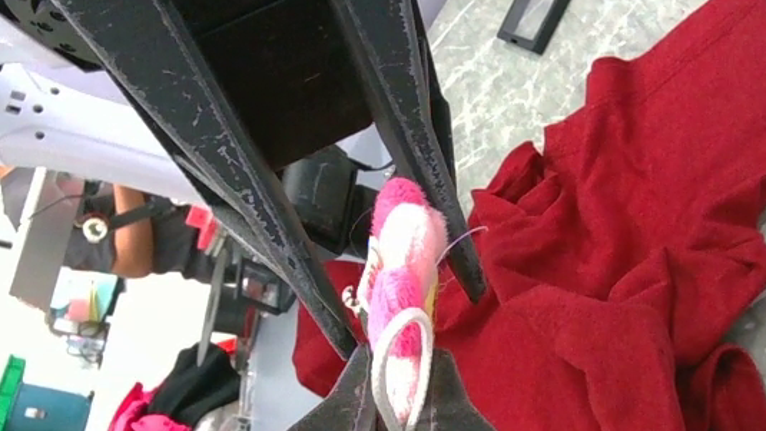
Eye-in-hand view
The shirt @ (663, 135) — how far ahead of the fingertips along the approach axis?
Still 194mm.
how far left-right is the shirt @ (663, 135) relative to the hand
That's 129mm to the right.
